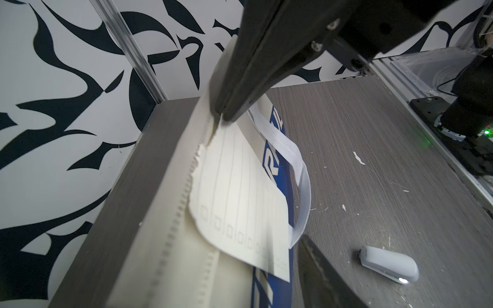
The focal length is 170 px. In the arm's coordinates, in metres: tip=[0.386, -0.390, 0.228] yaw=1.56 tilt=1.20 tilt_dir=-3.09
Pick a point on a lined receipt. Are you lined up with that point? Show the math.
Lined receipt: pixel (238, 204)
Where the gripper would land, going straight down: (251, 245)
Offset right in the image ≈ -0.004 m
Offset up in the image ≈ 0.015 m
Image right, in the arm's axes = (cos(yaw), sin(yaw)) = (cos(1.56), sin(1.56)) = (0.011, 1.000)
Image up, in the arm's axes = (-sin(yaw), cos(yaw)) = (-1.000, 0.011)
Move = offset right * image right + offset up * image up = -0.004 * (0.011, 1.000) + 0.015 * (-1.000, 0.011) = (-0.015, -0.004) m
New position = tip + move = (0.386, -0.390) + (-0.015, -0.004) = (0.371, -0.394) m
Length of the move = sqrt((-0.015)^2 + (-0.004)^2) = 0.016 m
Lined up (within 0.02 m)? 0.016 < 0.02, so yes
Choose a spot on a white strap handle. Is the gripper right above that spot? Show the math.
White strap handle: pixel (285, 145)
Where the gripper would land, going straight down: (251, 245)
Offset right in the image ≈ 0.029 m
Offset up in the image ≈ 0.087 m
Image right, in the arm's axes = (cos(yaw), sin(yaw)) = (cos(1.56), sin(1.56)) = (0.011, 1.000)
Image up, in the arm's axes = (-sin(yaw), cos(yaw)) = (-1.000, 0.011)
Move = offset right * image right + offset up * image up = 0.029 * (0.011, 1.000) + 0.087 * (-1.000, 0.011) = (-0.087, 0.030) m
New position = tip + move = (0.386, -0.390) + (-0.087, 0.030) = (0.299, -0.360) m
Length of the move = sqrt((-0.087)^2 + 0.030^2) = 0.092 m
Lined up (within 0.02 m)? 0.092 >= 0.02, so no
